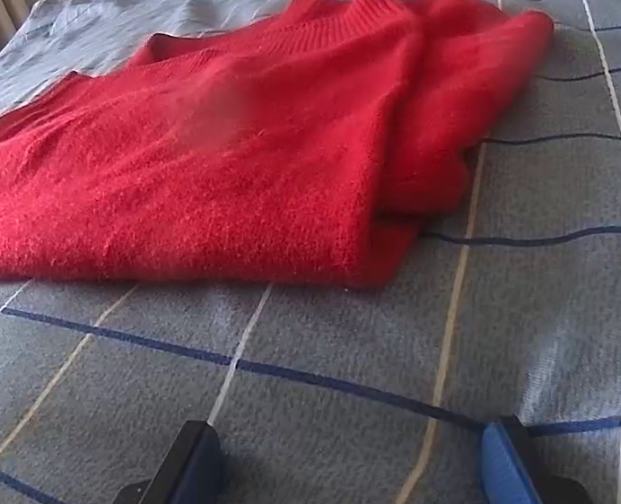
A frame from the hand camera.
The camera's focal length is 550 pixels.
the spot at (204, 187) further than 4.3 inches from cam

Yes

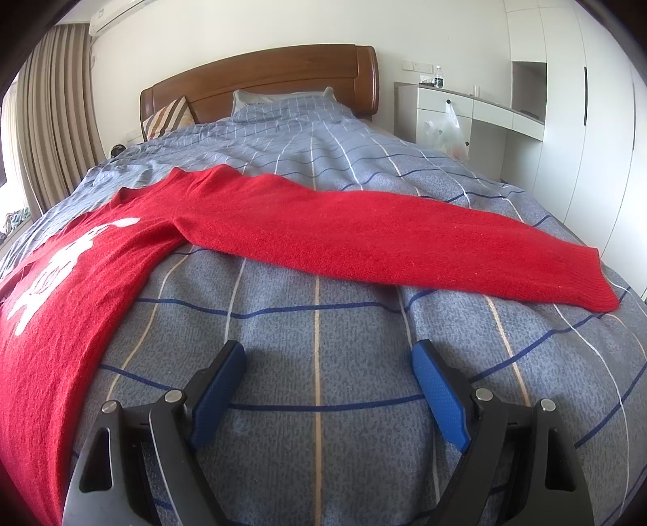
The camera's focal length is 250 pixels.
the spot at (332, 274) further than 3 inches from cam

Yes

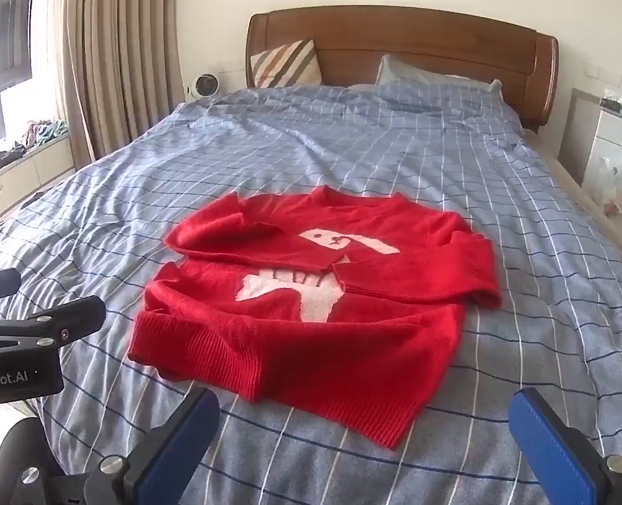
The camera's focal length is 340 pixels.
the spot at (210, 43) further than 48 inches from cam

Yes

